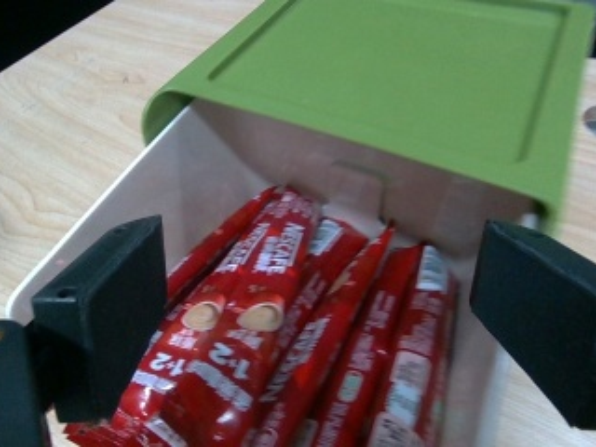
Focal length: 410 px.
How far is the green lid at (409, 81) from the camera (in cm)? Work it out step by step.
Real span ≈ 13.5 cm
Endpoints: (217, 43), (573, 114)
Span in the image = √((573 - 217)² + (114 - 43)²) = 363 px
Depth = focal length × real span / span in the image = 410 × 13.5 / 363 = 15.2 cm
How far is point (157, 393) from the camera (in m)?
0.133
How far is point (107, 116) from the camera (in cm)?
35.7
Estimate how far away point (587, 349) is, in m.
0.064
